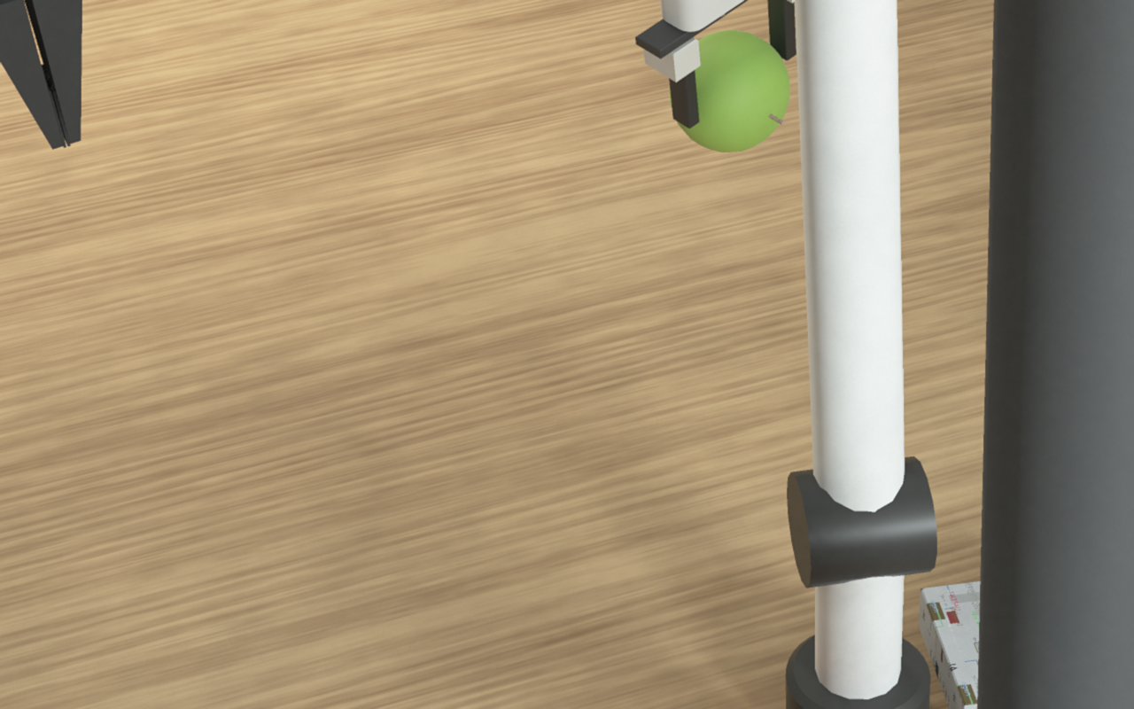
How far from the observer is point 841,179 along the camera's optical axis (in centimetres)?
84.8

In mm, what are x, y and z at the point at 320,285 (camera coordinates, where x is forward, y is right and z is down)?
(1391, -171, -48)

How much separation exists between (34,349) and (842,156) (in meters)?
0.70

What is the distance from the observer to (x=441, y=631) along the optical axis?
43.15 inches

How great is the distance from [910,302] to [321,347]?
0.39 metres

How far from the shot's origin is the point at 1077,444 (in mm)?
598

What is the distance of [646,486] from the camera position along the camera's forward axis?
3.889 ft

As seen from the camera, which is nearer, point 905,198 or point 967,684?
point 967,684

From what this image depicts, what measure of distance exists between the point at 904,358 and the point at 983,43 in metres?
0.44

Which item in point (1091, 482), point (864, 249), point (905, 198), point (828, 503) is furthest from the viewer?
point (905, 198)

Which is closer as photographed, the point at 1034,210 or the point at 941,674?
the point at 1034,210

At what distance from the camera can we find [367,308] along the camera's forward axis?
136.3cm

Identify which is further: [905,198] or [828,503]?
[905,198]

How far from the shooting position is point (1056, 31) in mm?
528

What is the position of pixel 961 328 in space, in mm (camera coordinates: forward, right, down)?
(1295, 255, -17)

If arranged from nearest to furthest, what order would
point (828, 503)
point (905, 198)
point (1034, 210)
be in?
point (1034, 210)
point (828, 503)
point (905, 198)

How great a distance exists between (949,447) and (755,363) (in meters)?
0.14

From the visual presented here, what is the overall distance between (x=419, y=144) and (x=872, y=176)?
0.74 metres

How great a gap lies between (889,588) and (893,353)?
0.12 meters

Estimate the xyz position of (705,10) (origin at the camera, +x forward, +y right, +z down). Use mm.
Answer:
(1082, 75, -186)

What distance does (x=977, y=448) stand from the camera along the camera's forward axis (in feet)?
3.91

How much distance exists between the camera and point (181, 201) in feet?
4.92

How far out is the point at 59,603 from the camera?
1.14 m
